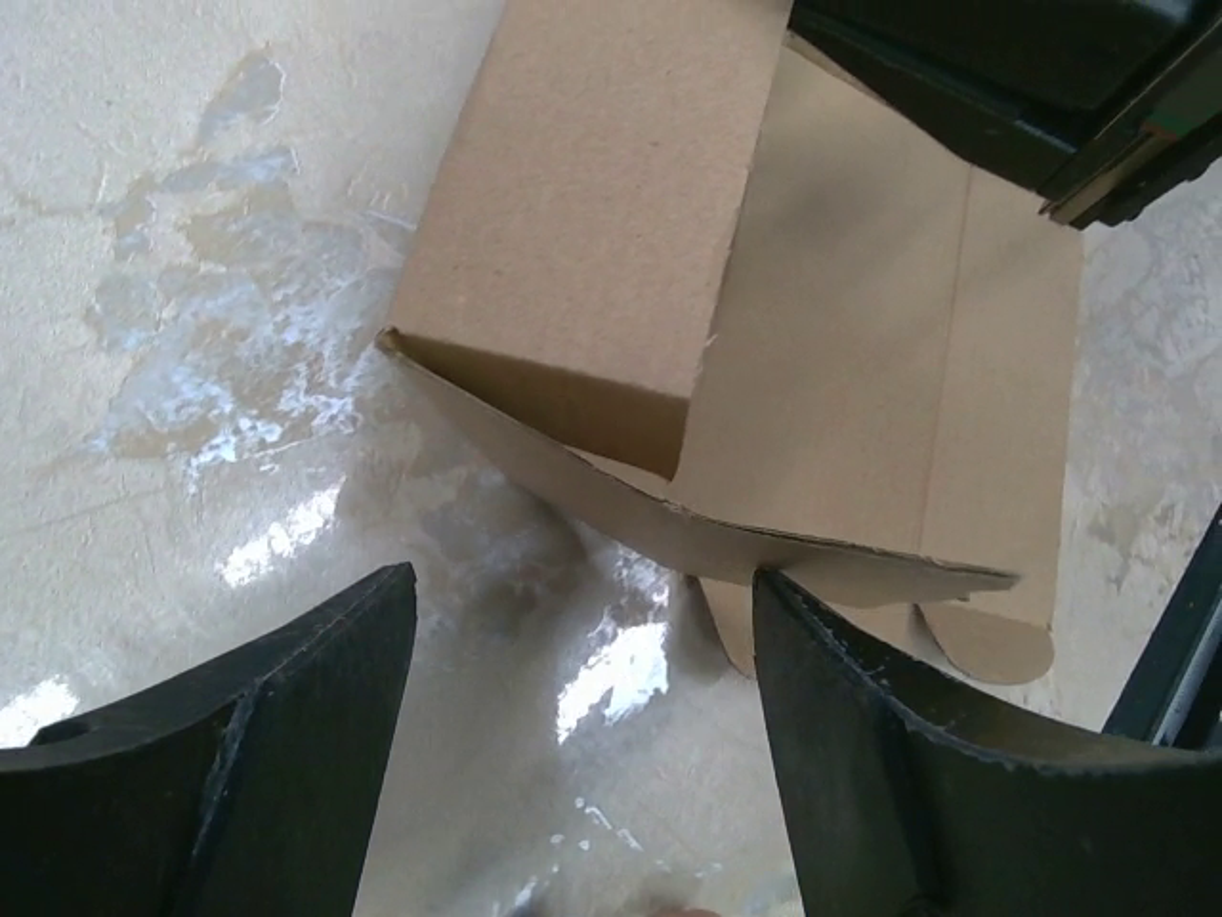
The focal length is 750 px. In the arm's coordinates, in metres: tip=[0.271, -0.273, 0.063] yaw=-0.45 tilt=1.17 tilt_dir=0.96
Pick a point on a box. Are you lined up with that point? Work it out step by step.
Box: at (799, 367)
Where the gripper would land, going straight down: (520, 612)
Offset right in the picture ≈ 0.091 m
Offset up in the picture ≈ 0.084 m
Picture right, in the arm's axes = (cos(yaw), sin(yaw)) = (cos(-0.45), sin(-0.45)) = (0.900, -0.435)
Picture up, in the arm's axes = (-sin(yaw), cos(yaw)) = (0.435, 0.900)
Move = offset right × picture right + offset up × picture up = 0.091 × (0.900, -0.435) + 0.084 × (0.435, 0.900) = (0.118, 0.036) m
Target = tip + move = (0.271, -0.273) + (0.118, 0.036) = (0.389, -0.237) m
Distance to move = √(0.118² + 0.036²) = 0.123 m
Lined up (within 0.02 m)? 0.123 ≥ 0.02, so no
